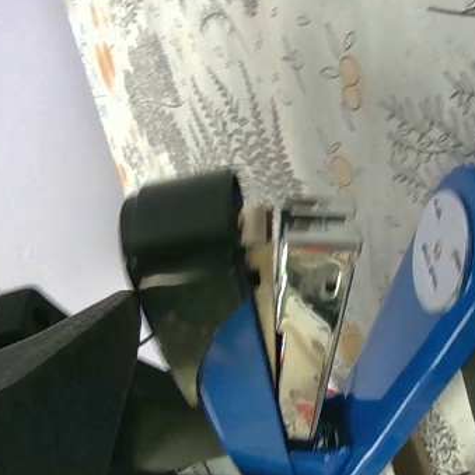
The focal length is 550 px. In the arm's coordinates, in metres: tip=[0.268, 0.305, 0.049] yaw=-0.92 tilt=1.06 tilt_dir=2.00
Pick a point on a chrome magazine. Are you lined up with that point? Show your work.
Chrome magazine: at (315, 294)
Spot straight below the gripper: (296, 305)
Offset right in the picture ≈ 0.010 m
Offset up in the picture ≈ 0.014 m
Picture right, in the arm's axes = (cos(yaw), sin(yaw)) = (cos(-0.92), sin(-0.92)) = (0.606, -0.796)
Picture up, in the arm's axes = (-sin(yaw), cos(yaw)) = (0.796, 0.606)
Move = offset right · picture right + offset up · picture up = 0.010 · (0.606, -0.796) + 0.014 · (0.796, 0.606) = (0.017, 0.001) m
Goal = tip + move = (0.268, 0.305) + (0.017, 0.001) = (0.285, 0.306) m
Length of the move = √(0.017² + 0.001²) = 0.017 m
Lined up (within 0.02 m)? 0.017 < 0.02, so yes
